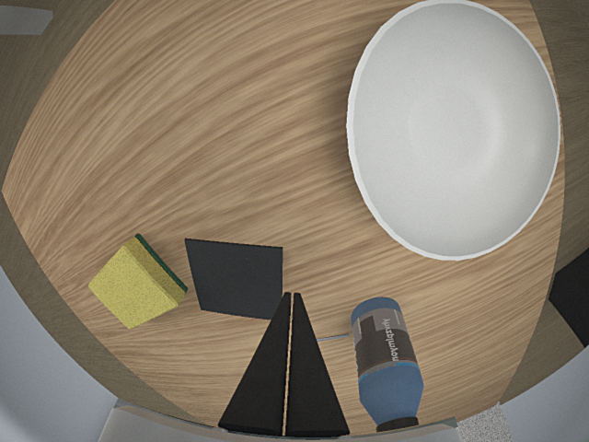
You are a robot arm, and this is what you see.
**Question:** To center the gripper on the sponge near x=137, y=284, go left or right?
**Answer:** left

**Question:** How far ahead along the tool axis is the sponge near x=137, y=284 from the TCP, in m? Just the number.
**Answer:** 0.048

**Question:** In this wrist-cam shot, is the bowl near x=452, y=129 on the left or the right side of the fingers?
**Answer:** right

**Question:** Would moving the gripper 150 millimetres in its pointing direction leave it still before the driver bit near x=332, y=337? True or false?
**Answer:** False

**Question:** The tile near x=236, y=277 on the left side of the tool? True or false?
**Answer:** True

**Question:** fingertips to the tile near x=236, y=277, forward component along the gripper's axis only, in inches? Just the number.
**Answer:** 2.7

